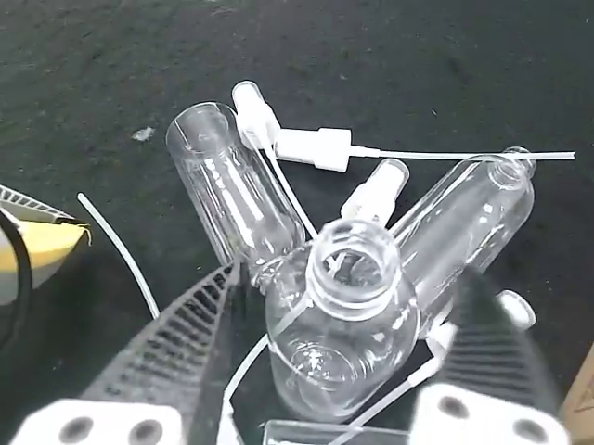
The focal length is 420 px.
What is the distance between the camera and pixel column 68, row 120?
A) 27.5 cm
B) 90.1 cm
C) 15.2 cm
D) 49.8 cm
A
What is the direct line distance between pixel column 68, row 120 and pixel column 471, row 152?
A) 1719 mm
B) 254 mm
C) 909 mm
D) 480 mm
B
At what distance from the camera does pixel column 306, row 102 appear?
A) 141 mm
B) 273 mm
B
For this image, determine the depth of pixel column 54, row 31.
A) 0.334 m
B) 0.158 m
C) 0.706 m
A
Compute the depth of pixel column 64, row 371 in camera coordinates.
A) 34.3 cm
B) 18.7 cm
B
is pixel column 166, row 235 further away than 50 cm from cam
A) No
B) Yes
A
